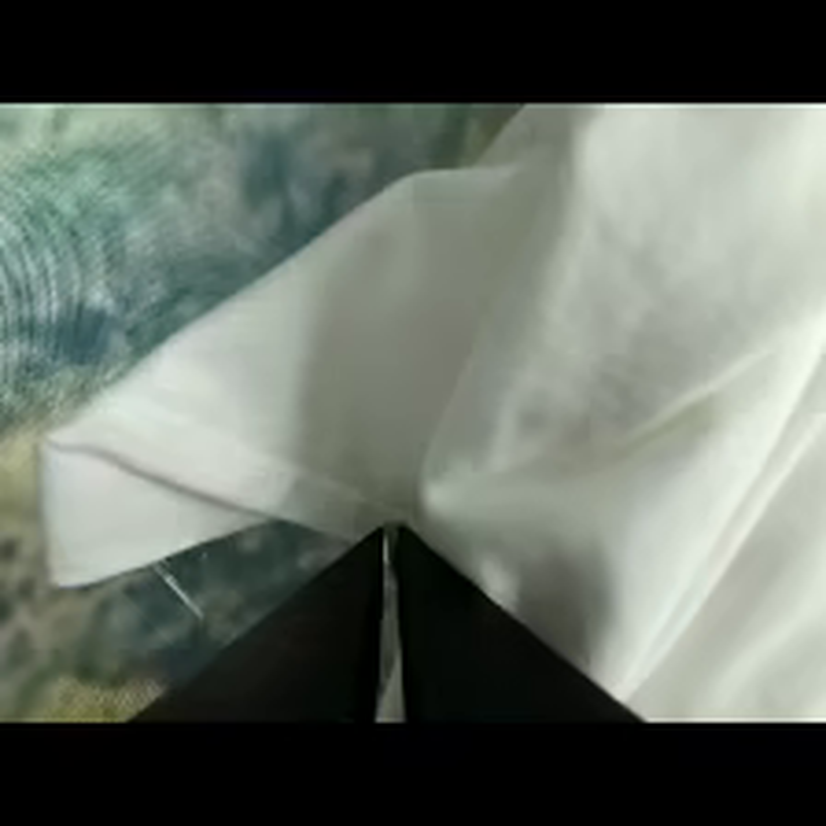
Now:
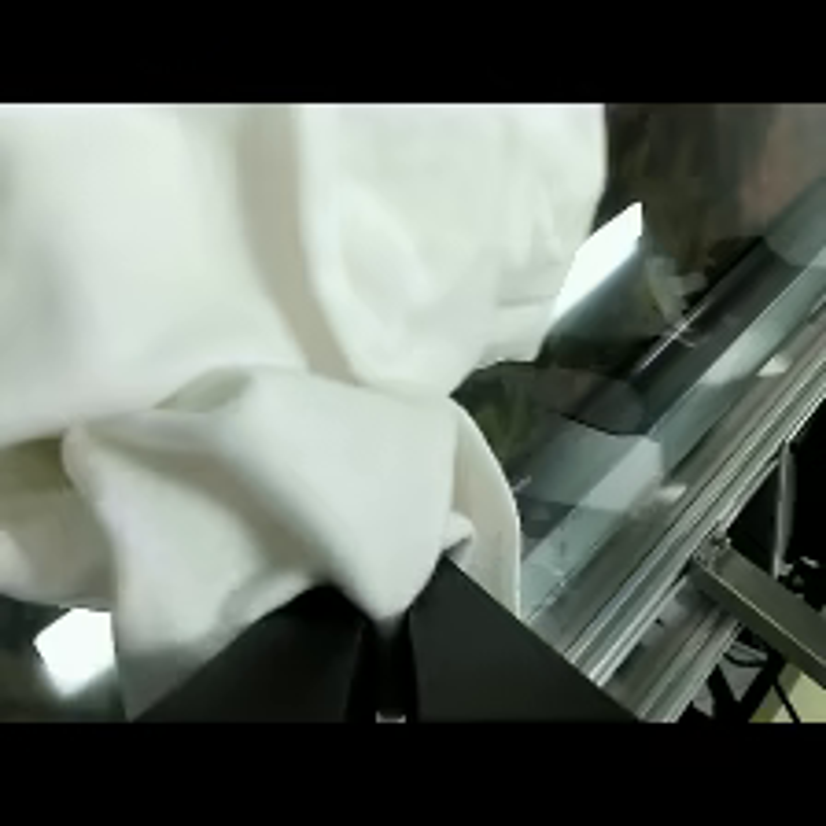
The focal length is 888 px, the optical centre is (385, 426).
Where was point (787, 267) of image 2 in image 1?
out of view
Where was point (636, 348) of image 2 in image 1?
out of view
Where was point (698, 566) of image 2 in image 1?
out of view
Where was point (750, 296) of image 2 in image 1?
out of view
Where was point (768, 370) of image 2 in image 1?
out of view
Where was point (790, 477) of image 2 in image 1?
out of view
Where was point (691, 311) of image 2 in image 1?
out of view
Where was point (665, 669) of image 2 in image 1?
out of view
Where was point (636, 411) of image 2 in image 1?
out of view
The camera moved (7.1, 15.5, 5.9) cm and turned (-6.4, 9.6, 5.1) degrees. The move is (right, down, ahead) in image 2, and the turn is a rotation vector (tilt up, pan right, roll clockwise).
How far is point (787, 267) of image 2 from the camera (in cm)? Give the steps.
Same point in image 1: out of view, so can't triangulate
Depth ~ 55.5 cm
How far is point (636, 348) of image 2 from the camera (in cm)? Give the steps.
Same point in image 1: out of view, so can't triangulate
Depth ~ 46.5 cm
